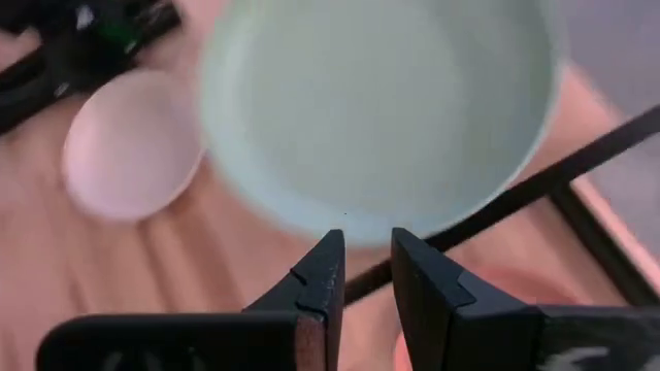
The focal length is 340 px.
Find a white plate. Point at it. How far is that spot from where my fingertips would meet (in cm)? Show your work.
Where the fingertips would meet: pixel (369, 243), depth ≈ 10.9 cm
White plate: pixel (378, 98), depth ≈ 20.7 cm
Forward = object depth − fingertip depth = 20.7 − 10.9 = 9.8 cm
Right of the fingertips ≈ 1.6 cm
Down from the fingertips ≈ -7.3 cm
Straight-line distance = √(forward² + right² + down²) = √(9.8² + 1.6² + (-7.3)²) = 12.3 cm
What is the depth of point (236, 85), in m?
0.209
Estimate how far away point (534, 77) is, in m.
0.169
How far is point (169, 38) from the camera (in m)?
0.446
